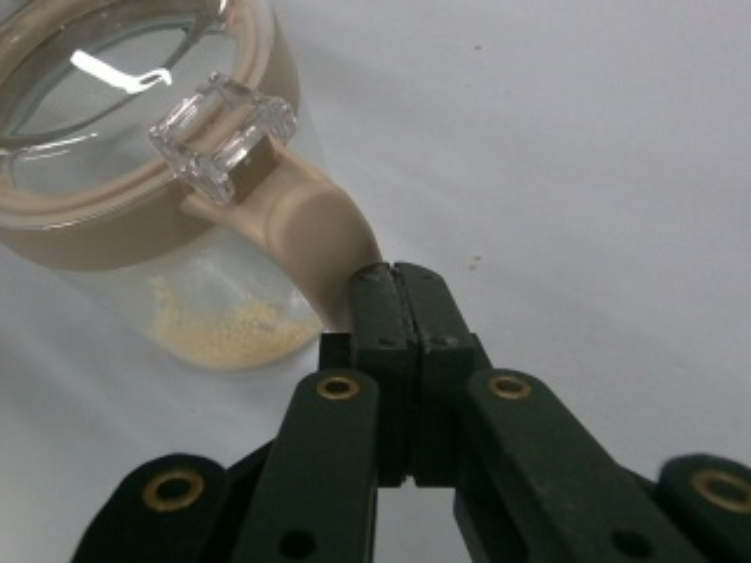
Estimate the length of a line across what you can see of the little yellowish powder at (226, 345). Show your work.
Physical size: about 2.2 cm
Opposite edges: (221, 367), (235, 307)
Apparent size = sqrt((235 - 221)^2 + (367 - 307)^2) = 62 px
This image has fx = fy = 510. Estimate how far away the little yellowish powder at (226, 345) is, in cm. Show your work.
Distance = focal length * physical size / apparent size = 510 * 2.2 / 62 = 18.1 cm
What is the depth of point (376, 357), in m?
0.076
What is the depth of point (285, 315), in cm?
17.9
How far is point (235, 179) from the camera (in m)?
0.085
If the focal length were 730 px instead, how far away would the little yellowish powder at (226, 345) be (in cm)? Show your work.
Distance = focal length * physical size / apparent size = 730 * 2.2 / 62 = 25.9 cm
